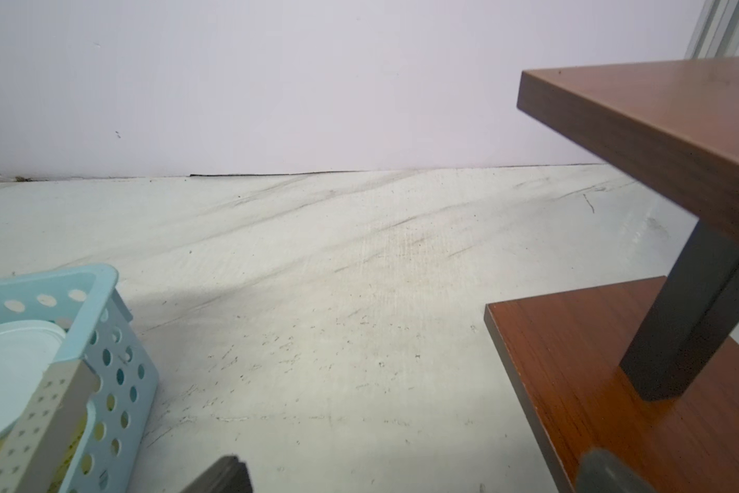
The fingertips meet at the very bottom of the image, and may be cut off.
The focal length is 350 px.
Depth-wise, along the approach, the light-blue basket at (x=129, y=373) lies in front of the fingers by 8.9 centimeters.
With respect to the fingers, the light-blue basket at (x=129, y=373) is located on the left.
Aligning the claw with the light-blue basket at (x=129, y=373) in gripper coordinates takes 16.0 centimeters to the left and 4.9 centimeters down.
